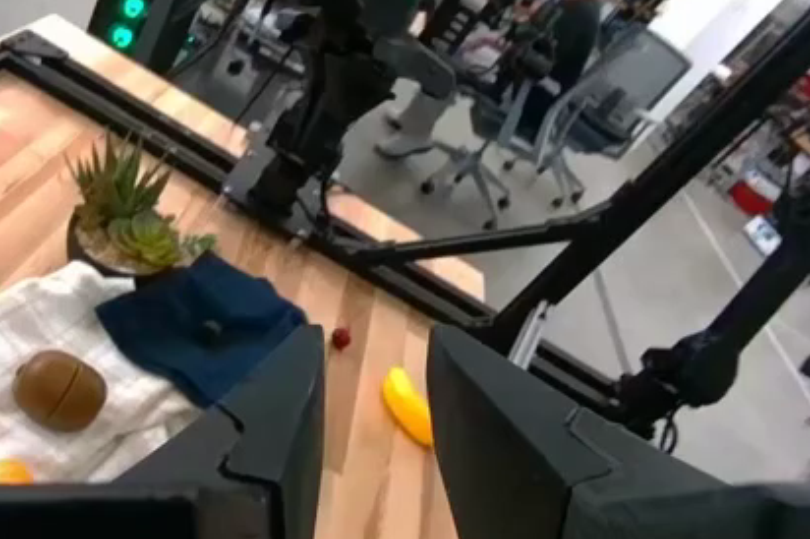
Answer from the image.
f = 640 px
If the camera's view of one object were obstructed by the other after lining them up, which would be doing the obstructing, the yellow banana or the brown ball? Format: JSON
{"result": "the brown ball"}
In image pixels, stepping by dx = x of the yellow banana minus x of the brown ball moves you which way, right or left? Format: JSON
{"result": "right"}
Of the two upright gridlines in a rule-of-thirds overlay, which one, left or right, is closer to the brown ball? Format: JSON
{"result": "left"}
